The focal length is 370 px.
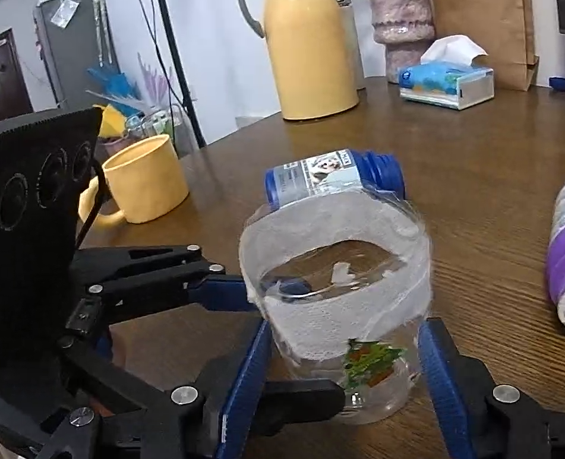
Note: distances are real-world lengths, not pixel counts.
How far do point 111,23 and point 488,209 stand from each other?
284.6cm

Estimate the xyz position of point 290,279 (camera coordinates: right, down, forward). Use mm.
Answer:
(3, 18, 131)

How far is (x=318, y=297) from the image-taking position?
4.29 inches

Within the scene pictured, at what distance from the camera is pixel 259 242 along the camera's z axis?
0.144 m

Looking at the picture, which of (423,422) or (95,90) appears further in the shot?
(95,90)

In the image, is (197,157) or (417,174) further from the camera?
(197,157)

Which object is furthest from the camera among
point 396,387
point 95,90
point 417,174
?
point 95,90

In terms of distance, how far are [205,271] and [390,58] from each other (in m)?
0.697

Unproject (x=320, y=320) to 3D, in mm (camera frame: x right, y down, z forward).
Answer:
(11, 27, 107)

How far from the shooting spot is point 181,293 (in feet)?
0.565

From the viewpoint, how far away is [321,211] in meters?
0.150

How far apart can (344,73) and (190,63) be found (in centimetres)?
124.8

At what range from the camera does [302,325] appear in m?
0.110

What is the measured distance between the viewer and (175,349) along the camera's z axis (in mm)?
230

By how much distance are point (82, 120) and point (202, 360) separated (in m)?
0.153

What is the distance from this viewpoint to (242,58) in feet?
4.143

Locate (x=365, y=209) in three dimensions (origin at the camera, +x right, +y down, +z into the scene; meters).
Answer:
(0.033, -0.008, 0.144)

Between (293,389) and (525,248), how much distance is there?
0.197m

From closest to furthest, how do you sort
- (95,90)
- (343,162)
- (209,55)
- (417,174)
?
1. (343,162)
2. (417,174)
3. (209,55)
4. (95,90)

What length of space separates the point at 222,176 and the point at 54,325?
37.2 cm

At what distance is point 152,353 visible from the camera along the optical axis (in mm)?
231

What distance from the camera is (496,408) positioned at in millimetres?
63

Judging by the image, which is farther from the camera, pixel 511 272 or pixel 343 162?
pixel 343 162
